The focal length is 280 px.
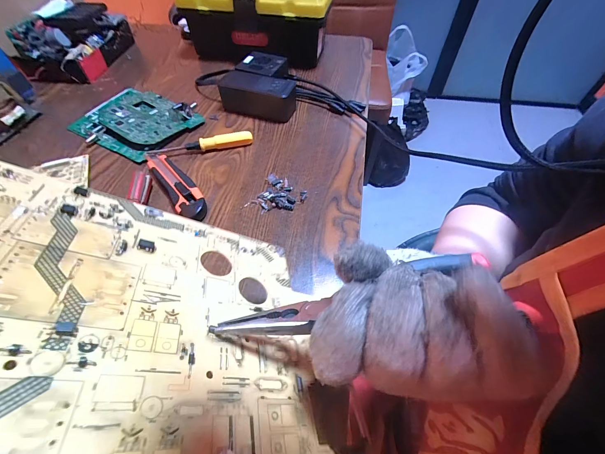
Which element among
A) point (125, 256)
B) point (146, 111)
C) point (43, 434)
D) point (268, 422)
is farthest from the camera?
point (146, 111)

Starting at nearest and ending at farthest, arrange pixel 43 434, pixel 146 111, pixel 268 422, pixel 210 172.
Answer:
1. pixel 43 434
2. pixel 268 422
3. pixel 210 172
4. pixel 146 111

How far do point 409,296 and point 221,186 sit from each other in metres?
0.341

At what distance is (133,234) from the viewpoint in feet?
0.619

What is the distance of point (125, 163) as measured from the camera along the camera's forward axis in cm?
44.0

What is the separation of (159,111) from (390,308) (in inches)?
20.91

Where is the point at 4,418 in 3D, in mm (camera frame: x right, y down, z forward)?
(-105, 68, 100)

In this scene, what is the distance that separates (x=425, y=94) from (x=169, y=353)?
1894 mm

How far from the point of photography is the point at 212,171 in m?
0.433

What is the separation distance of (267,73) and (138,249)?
1.420 feet

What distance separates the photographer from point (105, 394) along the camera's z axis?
121 millimetres

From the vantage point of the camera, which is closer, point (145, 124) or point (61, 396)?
point (61, 396)

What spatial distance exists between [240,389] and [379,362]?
0.081 meters

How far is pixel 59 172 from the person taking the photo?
16.59 inches

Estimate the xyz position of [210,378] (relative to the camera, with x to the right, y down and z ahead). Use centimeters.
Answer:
(-4.8, 8.0, 15.0)

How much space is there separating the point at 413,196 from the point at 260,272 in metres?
1.286

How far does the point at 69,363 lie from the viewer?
0.122 m

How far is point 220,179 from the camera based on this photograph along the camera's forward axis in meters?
0.420

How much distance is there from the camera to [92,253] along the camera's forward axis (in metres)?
0.163

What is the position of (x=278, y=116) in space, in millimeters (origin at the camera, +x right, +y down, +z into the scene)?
(-50, -227, 586)

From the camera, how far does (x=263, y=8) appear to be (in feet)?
1.711

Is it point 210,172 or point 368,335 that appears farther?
point 210,172
